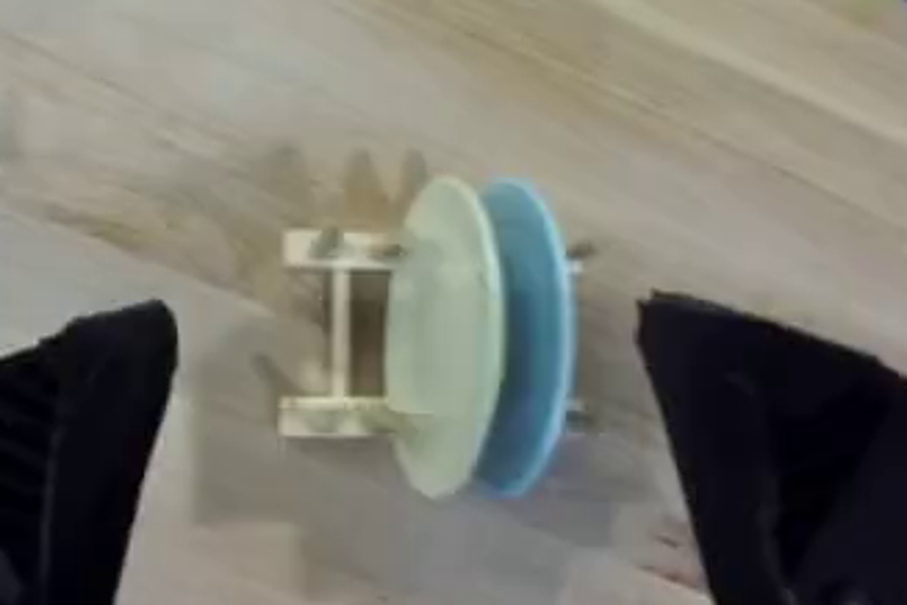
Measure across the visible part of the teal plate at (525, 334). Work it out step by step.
Actual span ≈ 10.2 cm
Edges: (526, 490), (529, 187)
Span in the image = √((529 − 526)² + (490 − 187)²) = 303 px
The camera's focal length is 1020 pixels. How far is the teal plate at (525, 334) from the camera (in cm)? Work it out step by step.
Depth = focal length × actual span ÷ span in the image = 1020 × 10.2 ÷ 303 = 34.3 cm
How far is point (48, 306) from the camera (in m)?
0.41
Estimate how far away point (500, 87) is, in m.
0.45
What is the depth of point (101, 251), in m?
0.41
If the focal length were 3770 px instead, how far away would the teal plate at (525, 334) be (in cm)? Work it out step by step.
Depth = focal length × actual span ÷ span in the image = 3770 × 10.2 ÷ 303 = 126.9 cm
